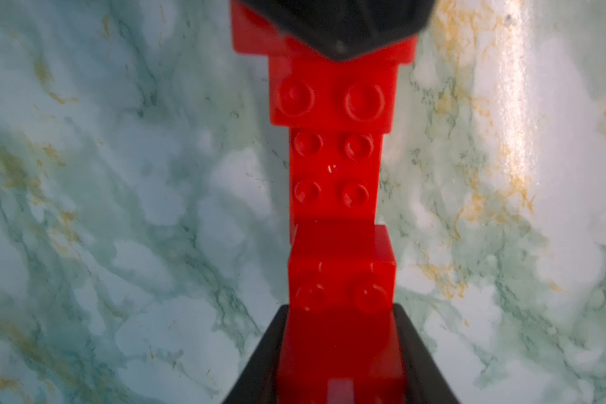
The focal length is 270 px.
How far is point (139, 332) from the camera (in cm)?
17.9
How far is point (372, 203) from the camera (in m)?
0.081
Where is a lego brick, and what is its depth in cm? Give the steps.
Location: (342, 261)
Edges: (288, 266), (395, 267)
Size in pixels = sqrt((395 - 288)^2 + (267 - 266)^2) = 107 px
Actual size: about 2.9 cm
Distance from the camera = focal length * actual size / size in pixels = 270 * 2.9 / 107 = 7.3 cm
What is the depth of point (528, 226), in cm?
13.8
